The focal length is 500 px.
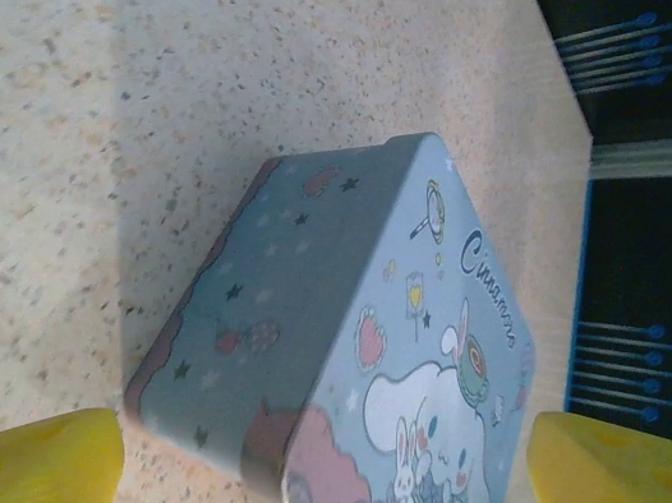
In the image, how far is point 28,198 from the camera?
0.452 feet

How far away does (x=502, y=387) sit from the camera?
0.771 ft

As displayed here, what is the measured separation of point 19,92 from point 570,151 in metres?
0.650

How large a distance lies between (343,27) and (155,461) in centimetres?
21.6

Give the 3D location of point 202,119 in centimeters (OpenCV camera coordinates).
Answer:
(-5.0, -5.0, 18.5)

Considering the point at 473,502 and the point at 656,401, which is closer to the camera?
the point at 473,502

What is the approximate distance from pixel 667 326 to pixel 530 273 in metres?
0.314

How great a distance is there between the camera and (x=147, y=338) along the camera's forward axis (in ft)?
0.558

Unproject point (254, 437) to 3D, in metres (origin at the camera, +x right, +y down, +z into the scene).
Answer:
(-0.021, 0.047, 0.125)

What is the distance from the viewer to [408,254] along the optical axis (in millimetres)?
158

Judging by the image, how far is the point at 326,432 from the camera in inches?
5.07

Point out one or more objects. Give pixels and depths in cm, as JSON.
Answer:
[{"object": "speckled worktop", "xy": [23, 141], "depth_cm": 13.6}, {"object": "pastel blue-and-pink cartoon tin box", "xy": [343, 330], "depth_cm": 13.3}]

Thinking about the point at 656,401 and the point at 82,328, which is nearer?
the point at 82,328

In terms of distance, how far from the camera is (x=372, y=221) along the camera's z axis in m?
0.153

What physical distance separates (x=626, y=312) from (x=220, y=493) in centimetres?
70.6

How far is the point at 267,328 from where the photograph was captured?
0.479 ft

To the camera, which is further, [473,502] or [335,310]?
[473,502]

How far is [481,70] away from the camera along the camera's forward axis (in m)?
0.400
